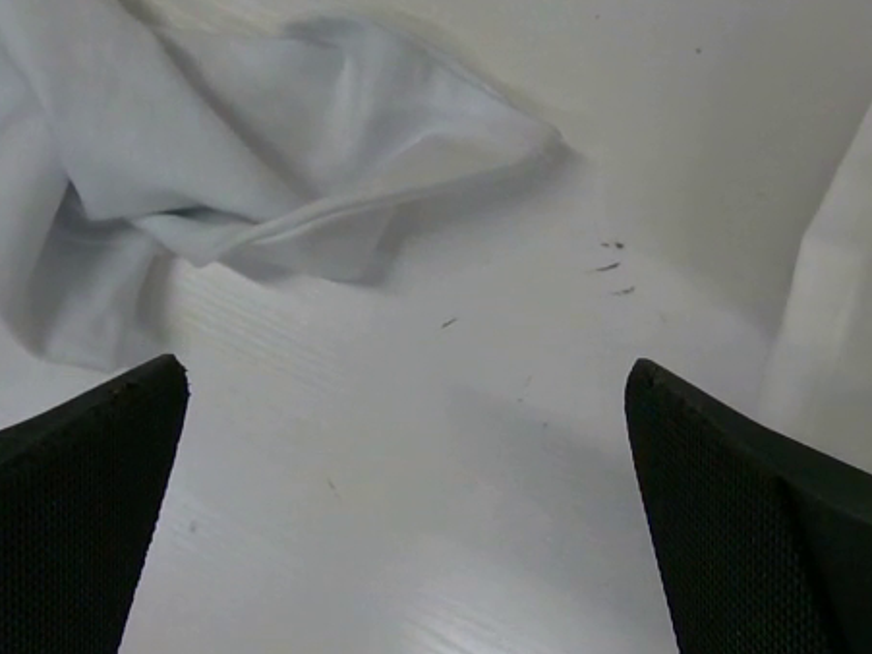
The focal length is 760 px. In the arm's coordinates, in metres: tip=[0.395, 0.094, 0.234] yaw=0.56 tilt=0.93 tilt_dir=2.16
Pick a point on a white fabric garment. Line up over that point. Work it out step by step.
White fabric garment: at (113, 142)
Where the gripper would land: (441, 341)
Gap right in the picture ≈ -0.132 m
Gap up in the picture ≈ 0.084 m
Picture right, in the arm's axes = (cos(yaw), sin(yaw)) = (cos(0.56), sin(0.56)) = (0.847, 0.531)
Picture up, in the arm's axes = (-sin(yaw), cos(yaw)) = (-0.531, 0.847)
Move = gap right * picture right + gap up * picture up = -0.132 * (0.847, 0.531) + 0.084 * (-0.531, 0.847) = (-0.156, 0.001) m
Target = tip + move = (0.395, 0.094) + (-0.156, 0.001) = (0.239, 0.095) m
Length of the move = sqrt((-0.156)^2 + 0.001^2) = 0.156 m
Already lined up (within 0.02 m)? 0.156 >= 0.02, so no
